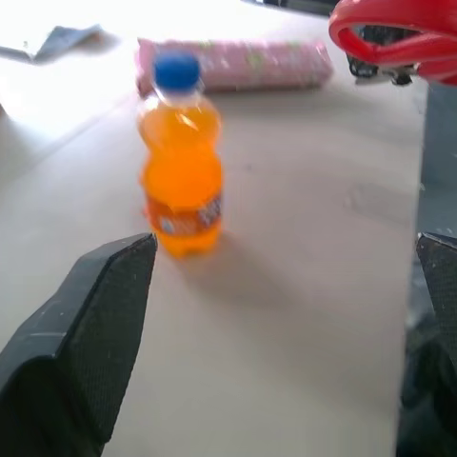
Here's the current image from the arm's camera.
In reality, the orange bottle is 0.045 m wide.
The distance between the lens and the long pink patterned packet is 0.485 m.
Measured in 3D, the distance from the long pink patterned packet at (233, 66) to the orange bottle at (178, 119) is 0.292 m.
